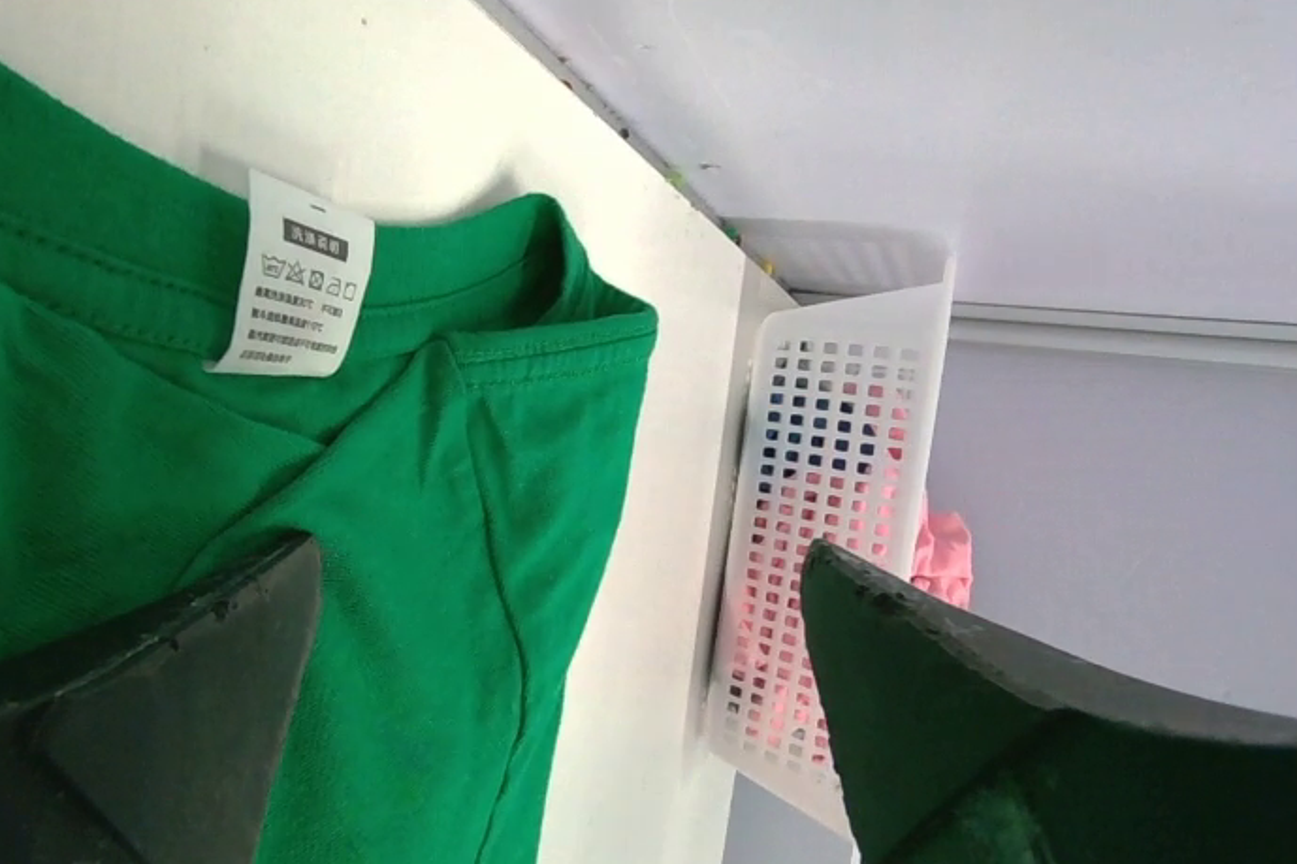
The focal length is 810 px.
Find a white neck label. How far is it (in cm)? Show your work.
Position in the image: (294, 273)
Endpoints: (279, 375), (313, 195)
Size in the image = sqrt((313 - 279)**2 + (375 - 195)**2) = 183 px
Actual size ~ 2.9 cm
Distance from the camera = focal length * actual size / size in the image = 810 * 2.9 / 183 = 12.8 cm
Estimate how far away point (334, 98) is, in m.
0.136
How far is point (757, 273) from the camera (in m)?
0.455
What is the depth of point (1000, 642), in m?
0.091
